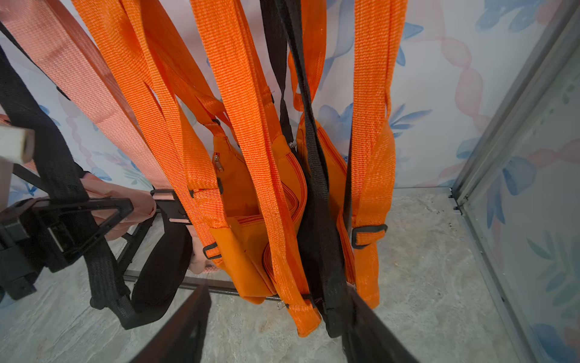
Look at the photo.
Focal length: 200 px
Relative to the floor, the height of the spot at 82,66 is 41.0 cm.
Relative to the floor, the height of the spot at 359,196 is 30.2 cm.
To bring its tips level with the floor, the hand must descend 34.3 cm.
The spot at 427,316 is 0.0 cm above the floor.
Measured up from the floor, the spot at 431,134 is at 13.6 cm.
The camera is 44.5 cm above the floor.
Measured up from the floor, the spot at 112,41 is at 42.3 cm.
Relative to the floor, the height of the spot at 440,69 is 25.5 cm.
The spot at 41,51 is 42.9 cm above the floor.
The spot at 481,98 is 19.8 cm above the floor.
